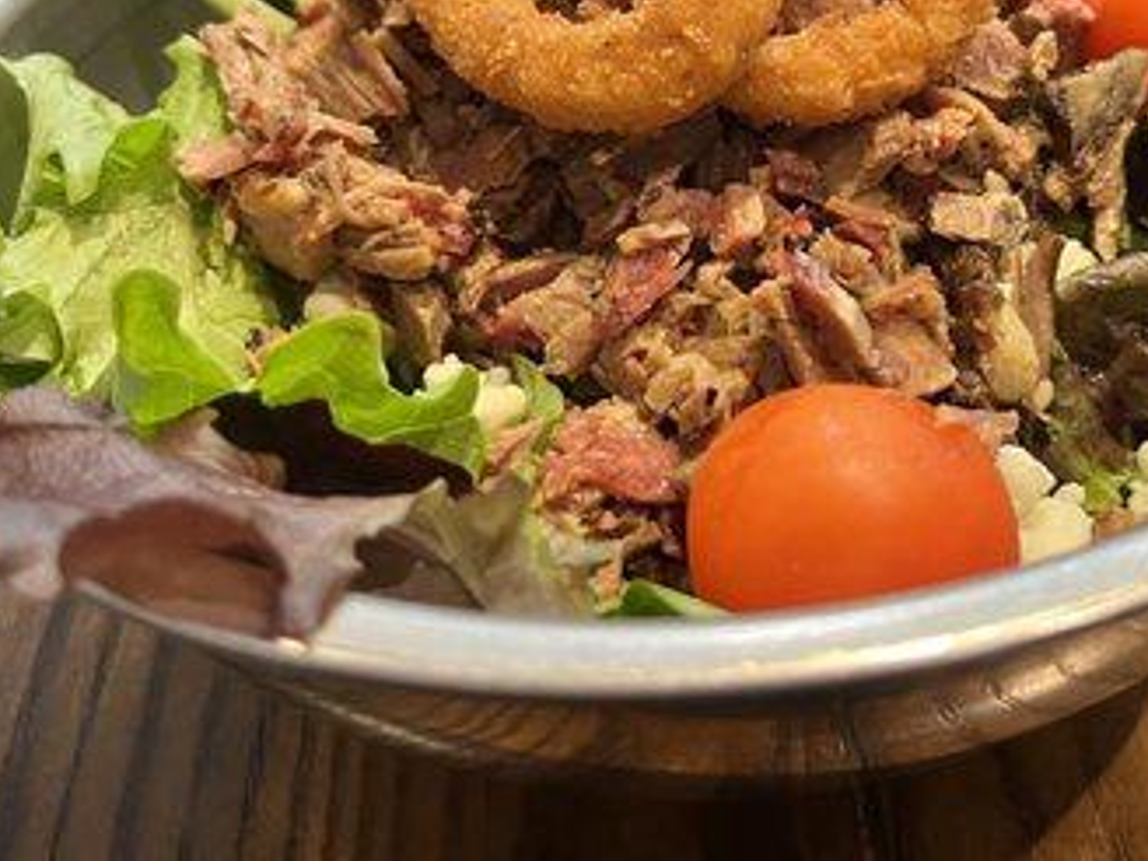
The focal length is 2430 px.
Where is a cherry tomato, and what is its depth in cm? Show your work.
Position in the image: (841, 502)
Opposite edges: (691, 512), (1002, 488)
Apparent size = sqrt((1002 - 691)^2 + (512 - 488)^2) = 312 px
Real size: about 3.4 cm
Distance from the camera = focal length * real size / apparent size = 2430 * 3.4 / 312 = 26.5 cm
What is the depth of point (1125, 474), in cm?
29.9
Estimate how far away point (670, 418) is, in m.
0.29
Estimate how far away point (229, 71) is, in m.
0.32
